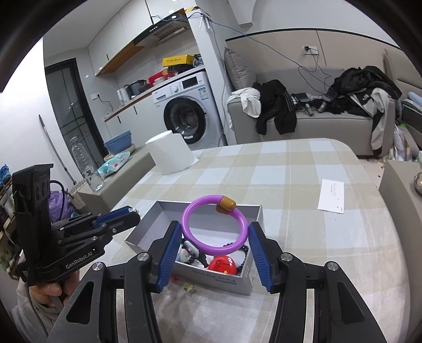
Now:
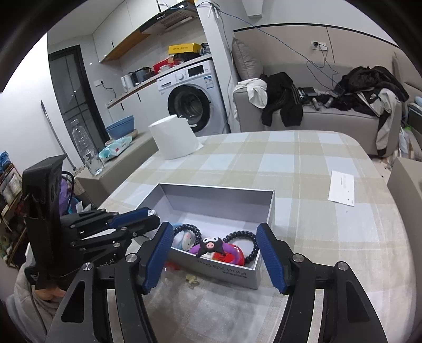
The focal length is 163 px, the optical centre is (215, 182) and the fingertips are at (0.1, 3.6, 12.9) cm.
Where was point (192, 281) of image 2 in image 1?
[190, 289]
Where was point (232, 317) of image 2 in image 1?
[226, 320]
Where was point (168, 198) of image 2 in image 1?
[167, 214]
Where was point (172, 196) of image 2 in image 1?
[170, 212]
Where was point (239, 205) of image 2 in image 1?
[232, 219]
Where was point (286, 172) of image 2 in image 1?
[277, 184]
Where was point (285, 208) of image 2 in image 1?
[275, 219]
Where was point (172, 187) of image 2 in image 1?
[170, 204]
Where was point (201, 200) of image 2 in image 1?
[196, 215]
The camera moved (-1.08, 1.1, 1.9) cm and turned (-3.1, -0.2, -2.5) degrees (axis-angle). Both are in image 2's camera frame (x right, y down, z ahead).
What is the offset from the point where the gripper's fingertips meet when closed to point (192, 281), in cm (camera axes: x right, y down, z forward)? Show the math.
Match in image 1: (190, 289)
Lens distortion: too large to triangulate
Estimated depth ≈ 16.8 cm
Right of the camera ≈ -2.8 cm
Down from the camera ≈ 11.7 cm
From the fingertips = (right, down, depth) − fingertips = (-2.8, 11.7, 16.8) − (0.1, 3.6, 12.9) = (-2.9, 8.1, 3.9) cm
Would closing now pinch that exact spot? no
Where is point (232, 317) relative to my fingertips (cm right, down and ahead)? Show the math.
Match in image 1: (226, 320)
Lens distortion: too large to triangulate
Estimated depth ≈ 12.7 cm
Right of the camera ≈ 1.7 cm
Down from the camera ≈ 14.1 cm
From the fingertips = (right, down, depth) − fingertips = (1.7, 14.1, 12.7) − (0.1, 3.6, 12.9) = (1.6, 10.5, -0.2) cm
Would closing now pinch that exact spot? no
